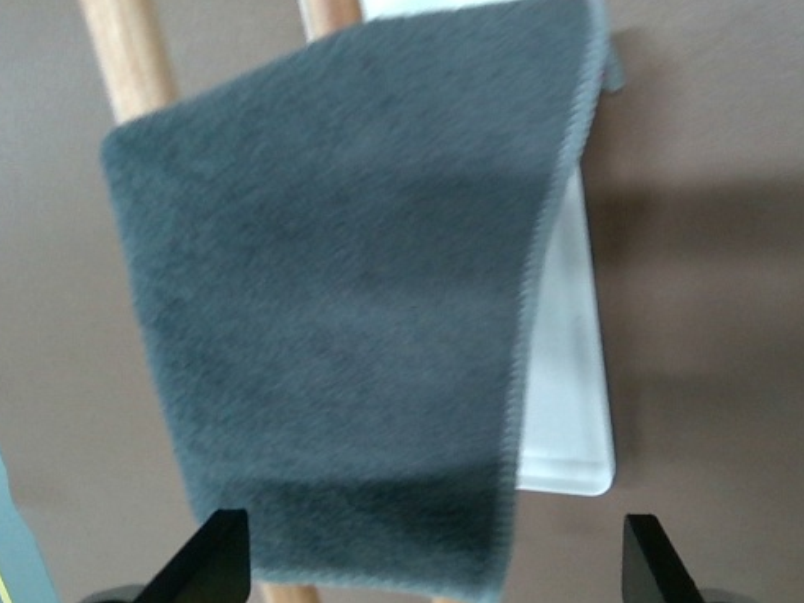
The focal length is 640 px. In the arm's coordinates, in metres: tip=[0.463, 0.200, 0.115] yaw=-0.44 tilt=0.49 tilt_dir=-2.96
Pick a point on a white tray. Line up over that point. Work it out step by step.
White tray: pixel (572, 379)
Where the gripper would land: (438, 525)
Error right in the picture ≈ 0.003 m
Error up in the picture ≈ -0.018 m (measured in the arm's xy plane; from this camera angle, the point appears above the landing spot)
Picture right, in the arm's axes = (cos(yaw), sin(yaw)) = (cos(-0.44), sin(-0.44)) = (0.905, -0.426)
Picture up, in the arm's axes = (-sin(yaw), cos(yaw)) = (0.426, 0.905)
Move = error right × picture right + error up × picture up = 0.003 × (0.905, -0.426) + (-0.018) × (0.426, 0.905) = (-0.005, -0.018) m
Target = tip + move = (0.463, 0.200) + (-0.005, -0.018) = (0.458, 0.182) m
Distance to move = √((-0.005)² + (-0.018)²) = 0.019 m
Lined up before the move (within 0.02 m)? 0.019 < 0.02, so yes
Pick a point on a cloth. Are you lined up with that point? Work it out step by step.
Cloth: pixel (344, 281)
Where the gripper would land: (438, 525)
Error right in the picture ≈ -0.026 m
Error up in the picture ≈ 0.063 m
Picture right, in the arm's axes = (cos(yaw), sin(yaw)) = (cos(-0.44), sin(-0.44)) = (0.905, -0.426)
Picture up, in the arm's axes = (-sin(yaw), cos(yaw)) = (0.426, 0.905)
Move = error right × picture right + error up × picture up = -0.026 × (0.905, -0.426) + 0.063 × (0.426, 0.905) = (0.003, 0.068) m
Target = tip + move = (0.463, 0.200) + (0.003, 0.068) = (0.466, 0.268) m
Distance to move = √(0.003² + 0.068²) = 0.068 m
Lined up (within 0.02 m)? 0.068 ≥ 0.02, so no
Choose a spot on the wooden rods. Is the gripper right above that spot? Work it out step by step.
Wooden rods: pixel (105, 0)
Where the gripper would land: (438, 525)
Error right in the picture ≈ -0.077 m
Error up in the picture ≈ 0.128 m
Picture right, in the arm's axes = (cos(yaw), sin(yaw)) = (cos(-0.44), sin(-0.44)) = (0.905, -0.426)
Picture up, in the arm's axes = (-sin(yaw), cos(yaw)) = (0.426, 0.905)
Move = error right × picture right + error up × picture up = -0.077 × (0.905, -0.426) + 0.128 × (0.426, 0.905) = (-0.015, 0.149) m
Target = tip + move = (0.463, 0.200) + (-0.015, 0.149) = (0.448, 0.349) m
Distance to move = √((-0.015)² + 0.149²) = 0.150 m
Lined up (within 0.02 m)? 0.150 ≥ 0.02, so no
